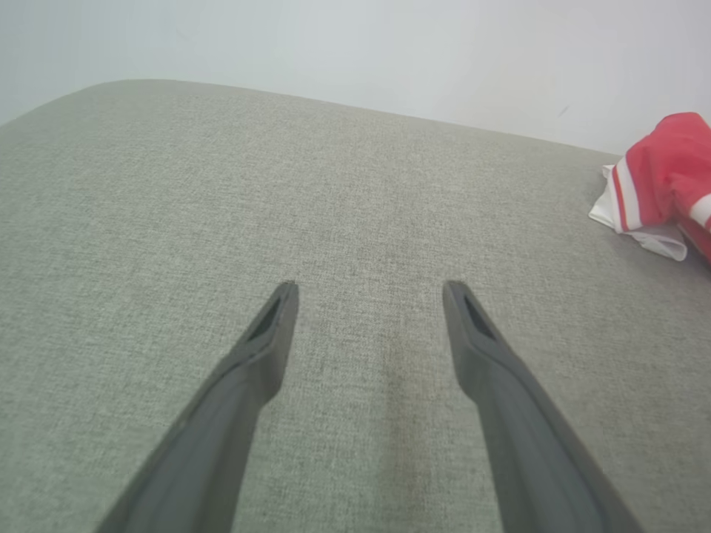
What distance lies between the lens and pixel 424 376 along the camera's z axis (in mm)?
152

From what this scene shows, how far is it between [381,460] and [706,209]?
220mm

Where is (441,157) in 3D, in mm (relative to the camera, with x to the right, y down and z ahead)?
(71, -90, 297)

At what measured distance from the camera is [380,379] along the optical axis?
15.0 cm

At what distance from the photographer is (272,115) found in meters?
0.329

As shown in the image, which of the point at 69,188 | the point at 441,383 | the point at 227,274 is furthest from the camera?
the point at 69,188

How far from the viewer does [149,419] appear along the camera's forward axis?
0.132 m

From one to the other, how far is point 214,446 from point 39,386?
122 millimetres

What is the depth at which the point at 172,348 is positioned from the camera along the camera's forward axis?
0.151 meters

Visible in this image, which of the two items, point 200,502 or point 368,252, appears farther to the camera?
point 368,252

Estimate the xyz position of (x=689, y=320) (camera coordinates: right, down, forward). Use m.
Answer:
(0.188, 0.030, 0.189)

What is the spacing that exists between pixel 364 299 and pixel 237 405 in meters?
0.109

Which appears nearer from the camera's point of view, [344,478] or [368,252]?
[344,478]

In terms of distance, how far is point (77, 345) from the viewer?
0.149 meters

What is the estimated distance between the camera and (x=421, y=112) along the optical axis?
56.1 centimetres

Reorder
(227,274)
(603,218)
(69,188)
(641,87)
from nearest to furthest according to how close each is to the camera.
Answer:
(227,274)
(69,188)
(603,218)
(641,87)

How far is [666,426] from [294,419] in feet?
0.533

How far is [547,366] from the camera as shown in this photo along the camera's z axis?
0.161 meters

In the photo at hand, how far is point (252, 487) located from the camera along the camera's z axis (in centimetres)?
12.1

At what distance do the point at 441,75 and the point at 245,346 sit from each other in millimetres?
558

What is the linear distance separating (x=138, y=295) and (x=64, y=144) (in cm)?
17.2

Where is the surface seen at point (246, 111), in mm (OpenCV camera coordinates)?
(-98, -140, 330)

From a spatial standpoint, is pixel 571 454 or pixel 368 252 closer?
pixel 571 454
